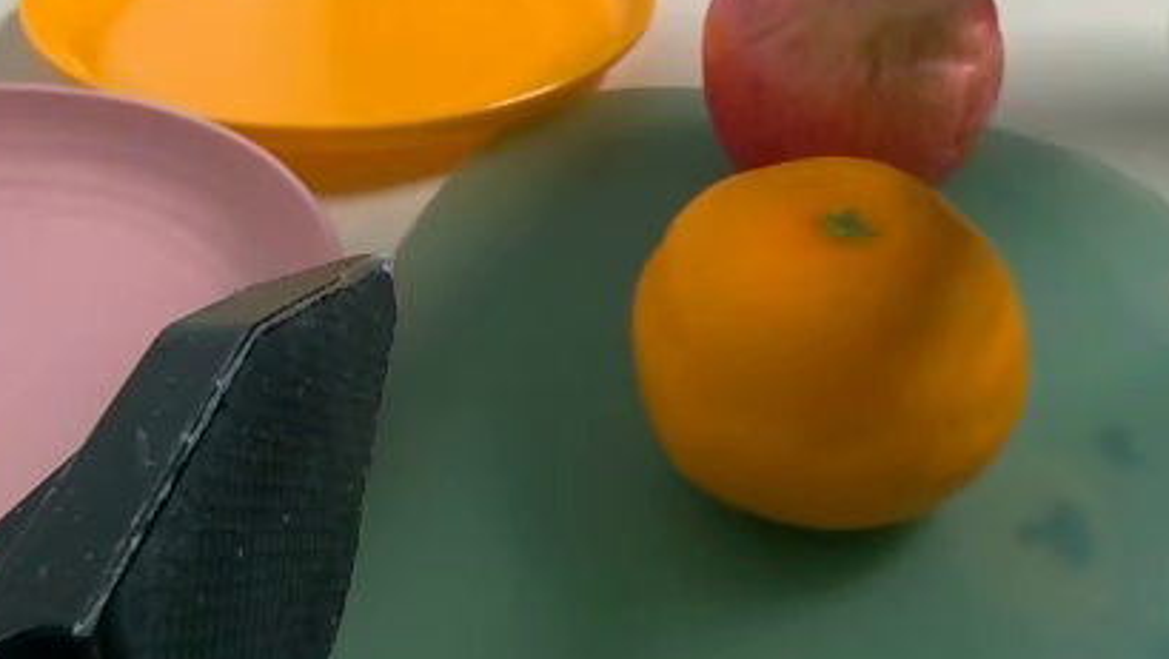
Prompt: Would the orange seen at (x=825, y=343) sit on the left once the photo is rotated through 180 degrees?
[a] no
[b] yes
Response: b

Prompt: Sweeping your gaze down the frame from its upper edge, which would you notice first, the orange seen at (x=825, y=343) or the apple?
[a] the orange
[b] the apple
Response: b

